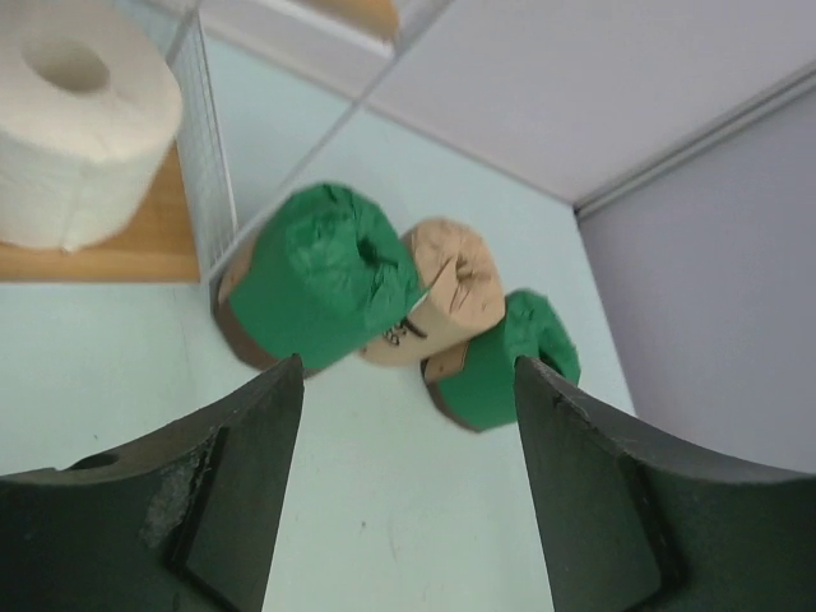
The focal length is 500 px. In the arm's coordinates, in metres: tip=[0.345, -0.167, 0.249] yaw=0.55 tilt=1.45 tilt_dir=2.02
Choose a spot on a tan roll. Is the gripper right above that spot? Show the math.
Tan roll: pixel (460, 306)
Spot straight below the gripper: (165, 490)
Gap right in the picture ≈ 0.156 m
Gap up in the picture ≈ 0.139 m
Picture right, in the arm's axes = (cos(yaw), sin(yaw)) = (cos(0.55), sin(0.55)) = (0.853, 0.523)
Picture up, in the arm's axes = (-sin(yaw), cos(yaw)) = (-0.523, 0.853)
Move = gap right × picture right + gap up × picture up = 0.156 × (0.853, 0.523) + 0.139 × (-0.523, 0.853) = (0.060, 0.200) m
New position = tip + move = (0.345, -0.167) + (0.060, 0.200) = (0.405, 0.033) m
Length of the move = √(0.060² + 0.200²) = 0.209 m
Lined up (within 0.02 m)? 0.209 ≥ 0.02, so no
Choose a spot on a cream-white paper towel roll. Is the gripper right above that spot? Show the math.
Cream-white paper towel roll: pixel (92, 102)
Spot straight below the gripper: (165, 490)
Gap right in the picture ≈ -0.108 m
Gap up in the picture ≈ 0.159 m
Picture right, in the arm's axes = (cos(yaw), sin(yaw)) = (cos(0.55), sin(0.55)) = (0.853, 0.523)
Picture up, in the arm's axes = (-sin(yaw), cos(yaw)) = (-0.523, 0.853)
Move = gap right × picture right + gap up × picture up = -0.108 × (0.853, 0.523) + 0.159 × (-0.523, 0.853) = (-0.175, 0.079) m
New position = tip + move = (0.345, -0.167) + (-0.175, 0.079) = (0.170, -0.088) m
Length of the move = √((-0.175)² + 0.079²) = 0.192 m
Lined up (within 0.02 m)? 0.192 ≥ 0.02, so no
